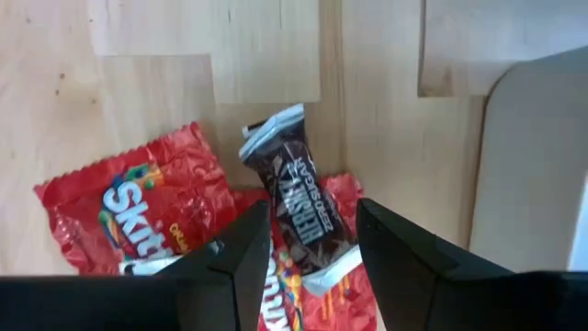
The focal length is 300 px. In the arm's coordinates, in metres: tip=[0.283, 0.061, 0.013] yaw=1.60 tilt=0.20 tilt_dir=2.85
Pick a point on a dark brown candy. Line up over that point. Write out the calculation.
Dark brown candy: at (299, 188)
Going straight down, the gripper lands at: (318, 207)
Error right in the picture ~ -0.008 m
Error up in the picture ~ 0.008 m
Picture right, in the arm's axes = (cos(yaw), sin(yaw)) = (cos(1.60), sin(1.60)) = (-0.029, 1.000)
Picture up, in the arm's axes = (-sin(yaw), cos(yaw)) = (-1.000, -0.029)
Move = error right * picture right + error up * picture up = -0.008 * (-0.029, 1.000) + 0.008 * (-1.000, -0.029) = (-0.008, -0.008) m
New position = tip + move = (0.283, 0.061) + (-0.008, -0.008) = (0.275, 0.053) m
Length of the move = sqrt((-0.008)**2 + (-0.008)**2) = 0.011 m
Lined up before the move (within 0.02 m)? 0.011 < 0.02, so yes
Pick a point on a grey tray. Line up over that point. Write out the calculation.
Grey tray: at (533, 156)
Going straight down, the gripper lands at: (318, 207)
Error right in the picture ~ 0.080 m
Error up in the picture ~ 0.021 m
Picture right, in the arm's axes = (cos(yaw), sin(yaw)) = (cos(1.60), sin(1.60)) = (-0.029, 1.000)
Picture up, in the arm's axes = (-sin(yaw), cos(yaw)) = (-1.000, -0.029)
Move = error right * picture right + error up * picture up = 0.080 * (-0.029, 1.000) + 0.021 * (-1.000, -0.029) = (-0.023, 0.079) m
New position = tip + move = (0.283, 0.061) + (-0.023, 0.079) = (0.260, 0.140) m
Length of the move = sqrt((-0.023)**2 + 0.079**2) = 0.082 m
Lined up before the move (within 0.02 m)? 0.082 >= 0.02, so no
